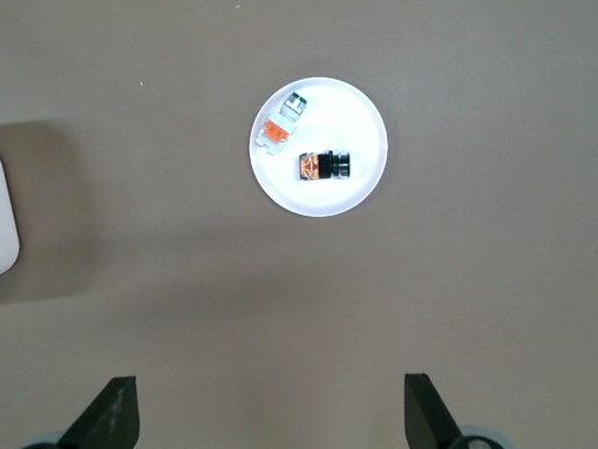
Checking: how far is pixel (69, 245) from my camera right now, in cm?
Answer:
66.1 cm
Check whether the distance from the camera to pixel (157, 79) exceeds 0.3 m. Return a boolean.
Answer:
True
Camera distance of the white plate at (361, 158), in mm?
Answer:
615 mm
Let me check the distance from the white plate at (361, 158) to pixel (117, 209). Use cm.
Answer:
35.2 cm
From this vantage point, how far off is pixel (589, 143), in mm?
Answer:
600 mm
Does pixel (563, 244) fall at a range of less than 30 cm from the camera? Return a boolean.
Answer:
False
